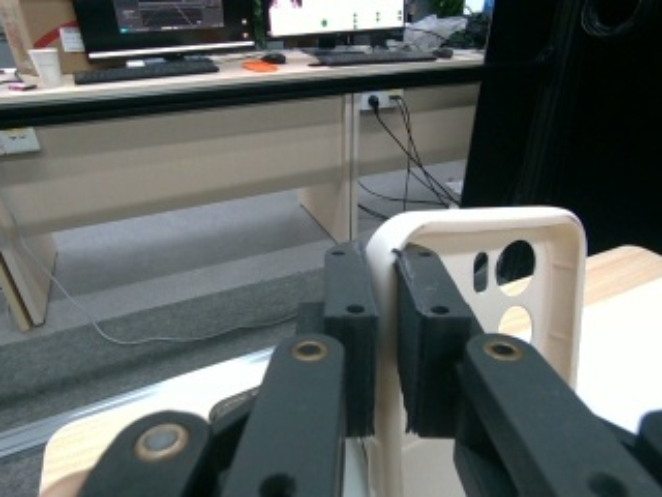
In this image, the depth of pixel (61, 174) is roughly 5 feet.
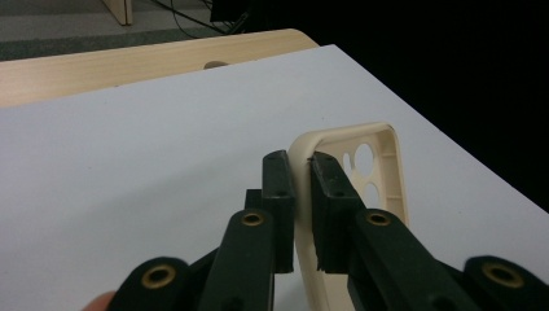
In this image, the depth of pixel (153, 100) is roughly 1 foot.
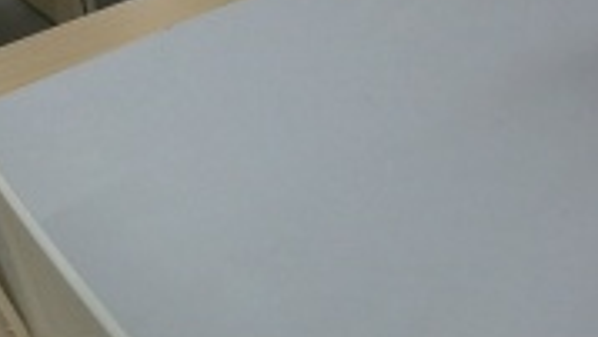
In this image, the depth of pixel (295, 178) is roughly 1 foot.
